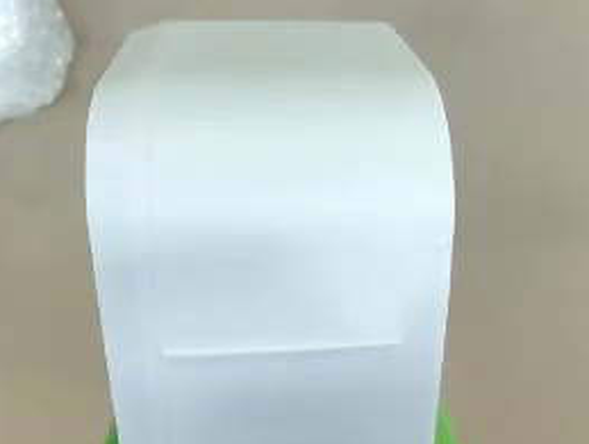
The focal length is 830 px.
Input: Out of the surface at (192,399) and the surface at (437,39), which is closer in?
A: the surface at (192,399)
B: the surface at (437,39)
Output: A
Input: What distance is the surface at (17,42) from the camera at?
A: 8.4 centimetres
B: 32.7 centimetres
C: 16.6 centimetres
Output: B
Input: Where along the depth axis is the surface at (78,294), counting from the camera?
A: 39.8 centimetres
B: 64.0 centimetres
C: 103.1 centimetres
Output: A
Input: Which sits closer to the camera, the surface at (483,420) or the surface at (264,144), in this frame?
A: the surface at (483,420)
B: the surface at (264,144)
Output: B
